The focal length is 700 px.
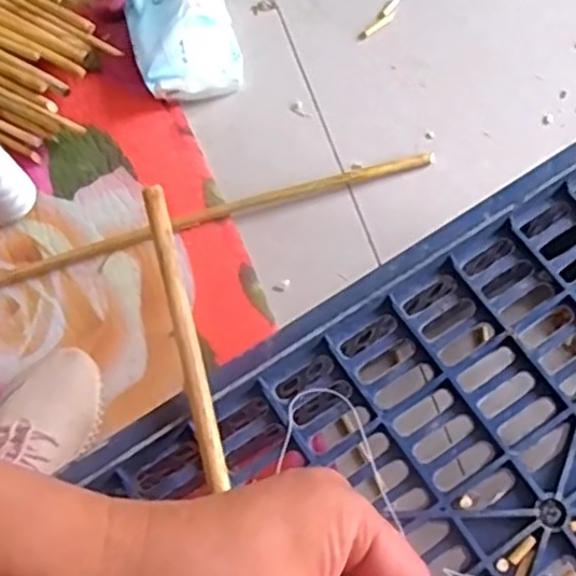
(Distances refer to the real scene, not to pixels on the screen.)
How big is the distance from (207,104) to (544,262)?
46.9cm

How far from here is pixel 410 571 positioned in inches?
9.25

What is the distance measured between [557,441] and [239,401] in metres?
0.178

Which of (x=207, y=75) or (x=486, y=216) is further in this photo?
(x=207, y=75)

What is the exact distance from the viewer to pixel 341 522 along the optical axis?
230mm

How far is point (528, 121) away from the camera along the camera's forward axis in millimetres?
764

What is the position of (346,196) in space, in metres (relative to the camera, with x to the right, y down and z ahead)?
(0.061, -0.094, 0.734)

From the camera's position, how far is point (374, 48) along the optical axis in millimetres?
799

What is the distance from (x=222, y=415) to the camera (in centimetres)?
39.0

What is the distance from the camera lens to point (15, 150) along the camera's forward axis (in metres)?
0.745

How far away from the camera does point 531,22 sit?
79.8 cm

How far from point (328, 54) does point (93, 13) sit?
0.258 meters

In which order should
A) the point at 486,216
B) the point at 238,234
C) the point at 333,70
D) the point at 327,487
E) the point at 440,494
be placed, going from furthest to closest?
the point at 333,70 → the point at 238,234 → the point at 486,216 → the point at 440,494 → the point at 327,487

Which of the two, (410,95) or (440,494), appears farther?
(410,95)

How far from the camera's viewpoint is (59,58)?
75.1 cm

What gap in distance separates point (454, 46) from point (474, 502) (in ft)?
1.900

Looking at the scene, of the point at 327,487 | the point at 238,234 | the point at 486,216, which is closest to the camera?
the point at 327,487

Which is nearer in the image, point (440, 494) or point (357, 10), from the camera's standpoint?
point (440, 494)

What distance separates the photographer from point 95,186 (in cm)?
73.6

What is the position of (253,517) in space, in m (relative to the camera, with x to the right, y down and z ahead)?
(-0.011, 0.073, 0.222)

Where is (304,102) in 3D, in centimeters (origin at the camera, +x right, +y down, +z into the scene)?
(1.8, -20.0, 77.7)

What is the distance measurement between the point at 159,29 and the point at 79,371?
36.5 cm

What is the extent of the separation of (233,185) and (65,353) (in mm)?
235
